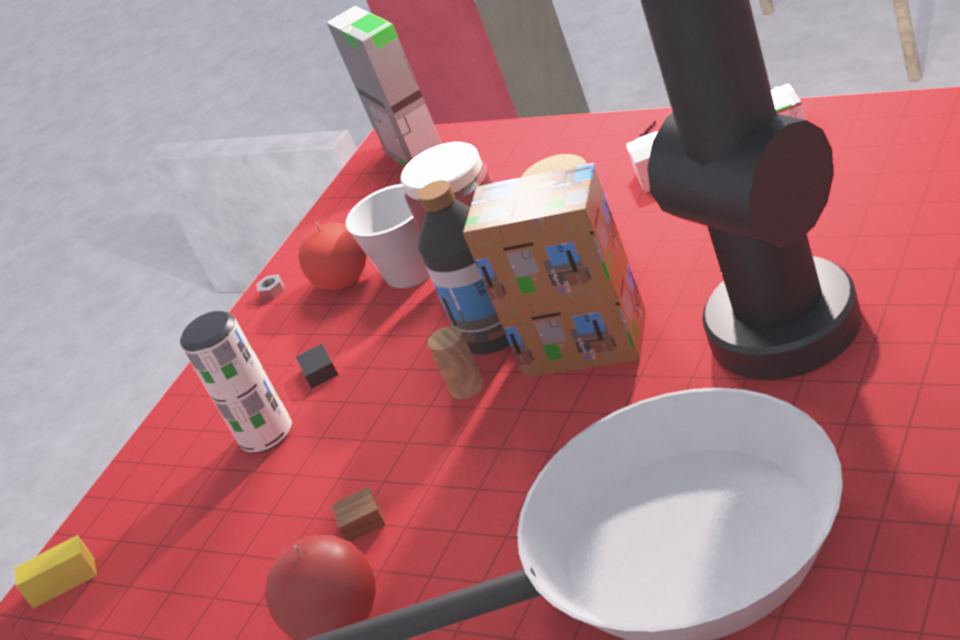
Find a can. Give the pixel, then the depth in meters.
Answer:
(236, 381), 1.314 meters

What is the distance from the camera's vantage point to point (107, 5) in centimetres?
511.5

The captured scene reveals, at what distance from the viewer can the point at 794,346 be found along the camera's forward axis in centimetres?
117.8

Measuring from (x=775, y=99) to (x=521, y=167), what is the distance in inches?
11.48

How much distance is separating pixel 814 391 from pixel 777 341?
0.049 metres

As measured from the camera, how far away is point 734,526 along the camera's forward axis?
1088 millimetres

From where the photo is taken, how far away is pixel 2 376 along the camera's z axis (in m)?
3.326

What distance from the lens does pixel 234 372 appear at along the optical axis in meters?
1.310

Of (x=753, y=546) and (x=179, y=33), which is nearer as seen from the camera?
(x=753, y=546)

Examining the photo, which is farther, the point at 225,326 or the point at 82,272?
the point at 82,272

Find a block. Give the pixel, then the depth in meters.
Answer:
(316, 365), 1.418 meters

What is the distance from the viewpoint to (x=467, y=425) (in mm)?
1294

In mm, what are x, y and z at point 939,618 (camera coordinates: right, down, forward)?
(301, 195, 968)

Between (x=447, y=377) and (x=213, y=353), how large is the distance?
0.207 meters

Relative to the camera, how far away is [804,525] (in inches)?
41.95

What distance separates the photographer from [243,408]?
133.0cm

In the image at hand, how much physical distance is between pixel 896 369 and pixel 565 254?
0.919ft

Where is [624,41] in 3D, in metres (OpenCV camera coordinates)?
(0.350, -0.674, 3.578)

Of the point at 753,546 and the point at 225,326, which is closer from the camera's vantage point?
the point at 753,546
